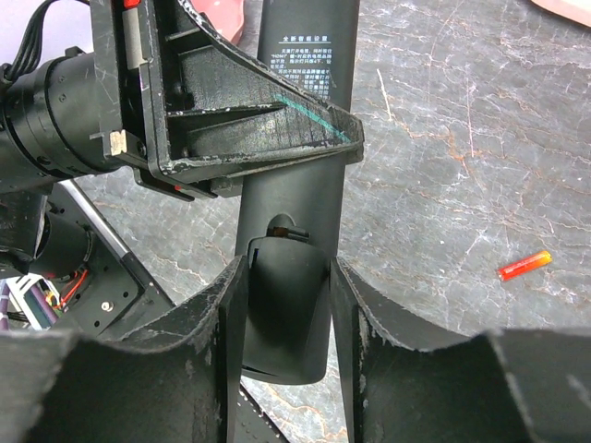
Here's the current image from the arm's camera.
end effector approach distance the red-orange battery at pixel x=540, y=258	8.2 cm
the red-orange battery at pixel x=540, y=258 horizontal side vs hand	Right
